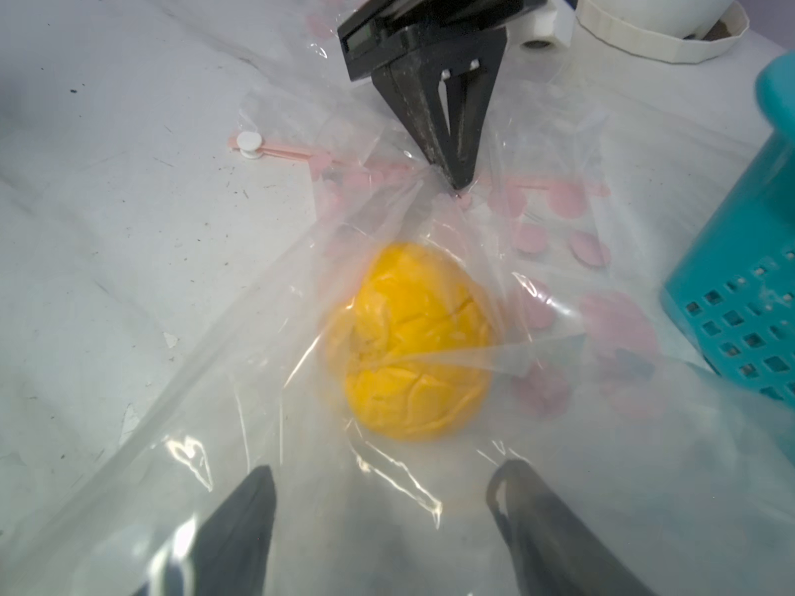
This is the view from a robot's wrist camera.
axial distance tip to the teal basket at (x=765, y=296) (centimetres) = 6
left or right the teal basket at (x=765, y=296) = right
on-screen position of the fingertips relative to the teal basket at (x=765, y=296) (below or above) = below
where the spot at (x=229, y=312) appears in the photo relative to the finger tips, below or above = above
